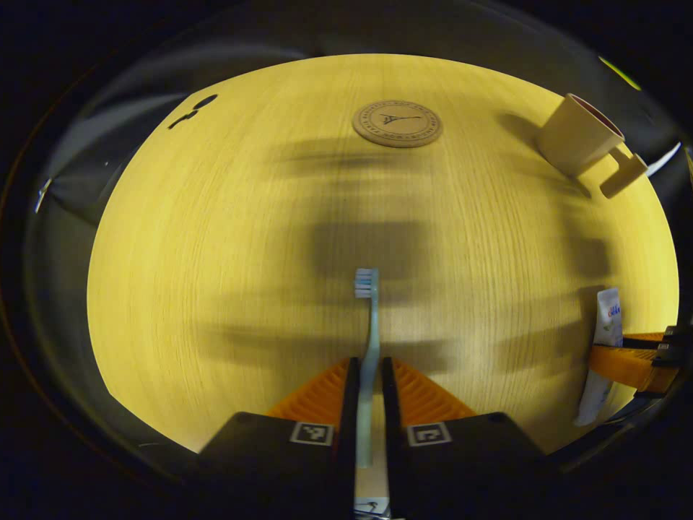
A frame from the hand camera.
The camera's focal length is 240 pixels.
What distance is the spot at (392, 179) from the camera at?
Answer: 17.6cm.
For this image, determine the depth of the spot at (349, 256).
Answer: 16.0cm.
Find the real distance, not the image one, between the spot at (257, 347) and the spot at (392, 179).
Answer: 18.0cm.
How far is the spot at (257, 347) from me, looking through this camera?
Answer: 14.9cm.
What's the camera's distance to the spot at (432, 135)?
Answer: 18.5cm.
